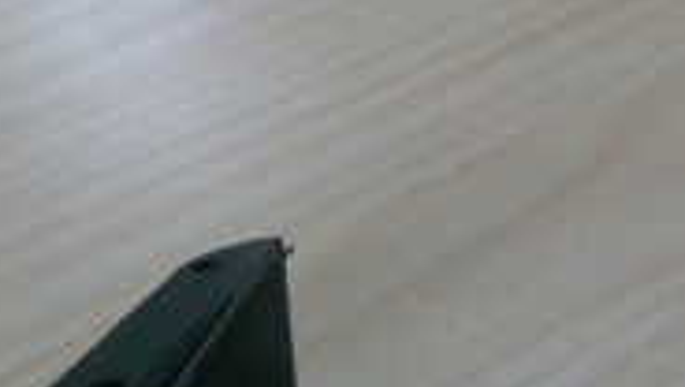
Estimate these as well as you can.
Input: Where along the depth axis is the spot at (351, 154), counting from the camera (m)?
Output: The z-distance from the camera to the spot at (351, 154) is 0.169 meters.
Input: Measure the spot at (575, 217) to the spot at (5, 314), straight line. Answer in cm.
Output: The direct distance between the spot at (575, 217) and the spot at (5, 314) works out to 10.4 centimeters.
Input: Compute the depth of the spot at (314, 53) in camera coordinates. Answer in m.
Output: Along the camera's viewing axis, the spot at (314, 53) is 0.190 meters out.
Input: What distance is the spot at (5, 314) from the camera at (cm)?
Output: The range from the camera to the spot at (5, 314) is 15.7 centimeters.
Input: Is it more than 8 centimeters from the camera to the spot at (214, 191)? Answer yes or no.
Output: yes
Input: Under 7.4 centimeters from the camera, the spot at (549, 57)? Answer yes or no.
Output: no
